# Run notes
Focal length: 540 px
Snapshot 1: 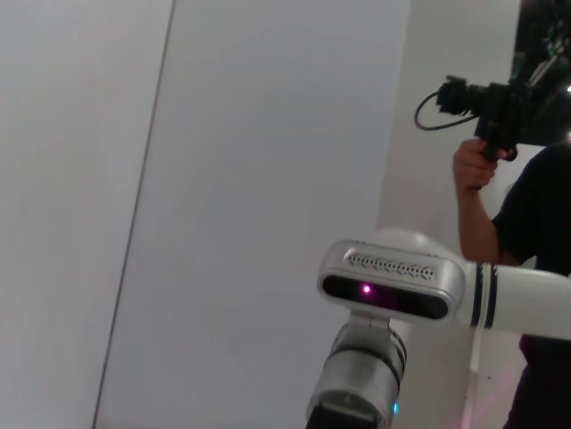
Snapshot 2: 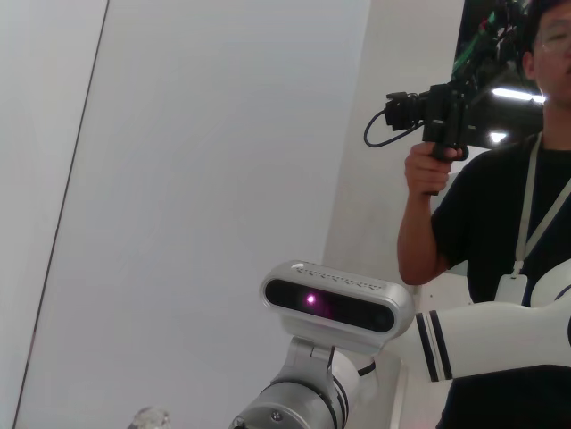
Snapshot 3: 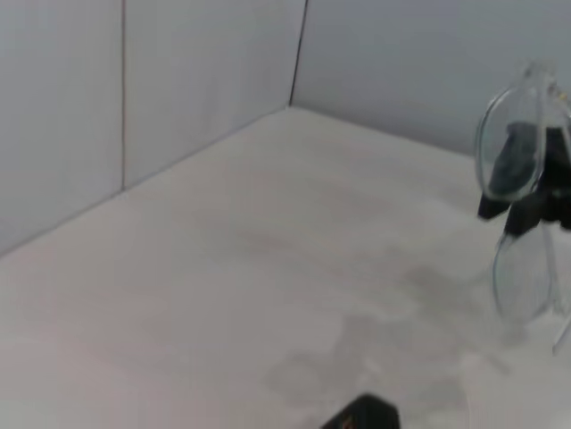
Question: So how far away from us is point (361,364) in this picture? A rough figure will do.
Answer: approximately 36 cm

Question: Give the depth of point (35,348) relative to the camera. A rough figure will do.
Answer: approximately 33 cm

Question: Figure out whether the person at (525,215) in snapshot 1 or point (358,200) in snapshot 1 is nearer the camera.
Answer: point (358,200) in snapshot 1

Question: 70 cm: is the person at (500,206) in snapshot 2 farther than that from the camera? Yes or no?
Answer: yes

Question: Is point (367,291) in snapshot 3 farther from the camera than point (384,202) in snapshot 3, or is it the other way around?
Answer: point (384,202) in snapshot 3

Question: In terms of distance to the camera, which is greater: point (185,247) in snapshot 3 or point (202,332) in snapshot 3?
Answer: point (185,247) in snapshot 3

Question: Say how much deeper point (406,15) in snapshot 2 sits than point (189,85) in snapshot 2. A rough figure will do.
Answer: approximately 97 cm

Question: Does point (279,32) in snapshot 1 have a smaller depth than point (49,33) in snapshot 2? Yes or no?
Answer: no

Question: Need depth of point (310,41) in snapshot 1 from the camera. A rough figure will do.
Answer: approximately 89 cm

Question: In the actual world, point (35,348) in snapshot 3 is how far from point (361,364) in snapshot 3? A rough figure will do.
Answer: approximately 21 cm

